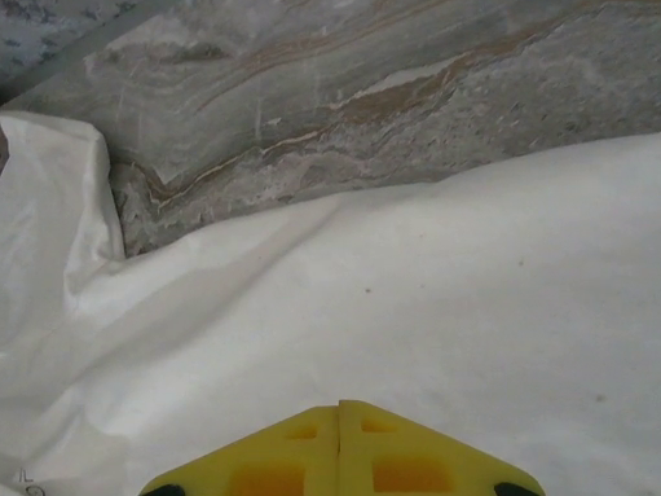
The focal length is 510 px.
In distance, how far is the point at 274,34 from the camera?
27.8cm

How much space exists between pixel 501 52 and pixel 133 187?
24.0 centimetres

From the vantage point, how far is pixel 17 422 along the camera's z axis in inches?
14.49

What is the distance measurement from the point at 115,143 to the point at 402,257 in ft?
0.793

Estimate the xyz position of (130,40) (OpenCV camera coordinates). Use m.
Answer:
(-0.144, -0.149, 0.359)

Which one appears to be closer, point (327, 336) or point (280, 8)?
point (327, 336)

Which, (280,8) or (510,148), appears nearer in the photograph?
(510,148)

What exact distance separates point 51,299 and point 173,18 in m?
0.217

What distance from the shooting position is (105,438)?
298mm

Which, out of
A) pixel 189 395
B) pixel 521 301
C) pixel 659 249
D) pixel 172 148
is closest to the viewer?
pixel 659 249

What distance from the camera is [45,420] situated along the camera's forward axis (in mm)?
331

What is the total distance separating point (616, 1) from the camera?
0.600ft

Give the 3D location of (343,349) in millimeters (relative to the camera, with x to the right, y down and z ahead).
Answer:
(6, 45, 226)

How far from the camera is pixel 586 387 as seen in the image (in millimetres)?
172

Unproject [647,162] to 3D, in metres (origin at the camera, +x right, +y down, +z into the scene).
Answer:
(0.101, -0.027, 0.158)

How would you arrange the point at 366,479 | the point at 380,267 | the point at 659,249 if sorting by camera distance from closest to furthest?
the point at 366,479 < the point at 659,249 < the point at 380,267

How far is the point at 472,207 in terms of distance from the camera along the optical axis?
7.64 inches

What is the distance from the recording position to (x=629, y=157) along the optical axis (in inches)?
6.30

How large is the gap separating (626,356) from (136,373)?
0.771 ft

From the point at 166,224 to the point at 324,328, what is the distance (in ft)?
0.440

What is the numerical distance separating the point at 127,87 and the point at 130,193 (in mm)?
80

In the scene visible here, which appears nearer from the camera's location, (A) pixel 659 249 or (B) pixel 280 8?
(A) pixel 659 249

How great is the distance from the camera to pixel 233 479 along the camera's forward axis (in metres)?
0.070
